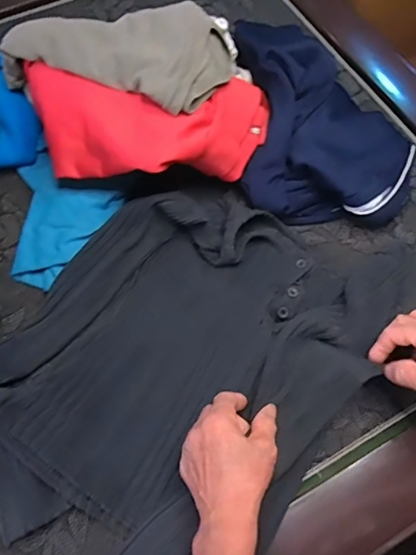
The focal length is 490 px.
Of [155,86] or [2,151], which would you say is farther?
[2,151]

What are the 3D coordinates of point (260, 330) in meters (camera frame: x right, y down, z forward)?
(0.057, 0.057, 0.520)

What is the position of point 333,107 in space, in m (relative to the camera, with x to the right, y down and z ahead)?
(0.149, -0.202, 0.576)

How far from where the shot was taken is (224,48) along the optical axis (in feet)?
1.77

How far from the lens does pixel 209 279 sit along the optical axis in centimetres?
54.3

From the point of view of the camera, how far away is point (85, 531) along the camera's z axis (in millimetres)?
458

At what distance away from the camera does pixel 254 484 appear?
1.262ft

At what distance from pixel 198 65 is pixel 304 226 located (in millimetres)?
219

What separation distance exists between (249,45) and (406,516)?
1.866 feet

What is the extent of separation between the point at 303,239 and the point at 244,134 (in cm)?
14.0

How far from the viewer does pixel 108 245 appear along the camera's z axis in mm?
552

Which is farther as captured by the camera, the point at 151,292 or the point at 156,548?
the point at 151,292

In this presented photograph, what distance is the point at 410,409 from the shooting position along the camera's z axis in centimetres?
49.6

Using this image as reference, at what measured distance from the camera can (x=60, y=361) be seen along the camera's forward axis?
509 mm

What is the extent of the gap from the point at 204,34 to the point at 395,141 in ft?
0.84

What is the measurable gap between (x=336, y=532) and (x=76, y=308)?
1.265ft

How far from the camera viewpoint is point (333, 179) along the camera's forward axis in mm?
557

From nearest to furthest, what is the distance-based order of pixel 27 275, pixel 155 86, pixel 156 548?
pixel 156 548
pixel 155 86
pixel 27 275

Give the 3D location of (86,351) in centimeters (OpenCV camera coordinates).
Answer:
(-12.7, 7.8, 51.8)

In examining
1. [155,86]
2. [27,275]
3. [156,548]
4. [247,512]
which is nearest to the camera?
[247,512]

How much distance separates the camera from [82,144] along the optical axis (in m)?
0.55

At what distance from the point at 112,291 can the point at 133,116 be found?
7.64 inches
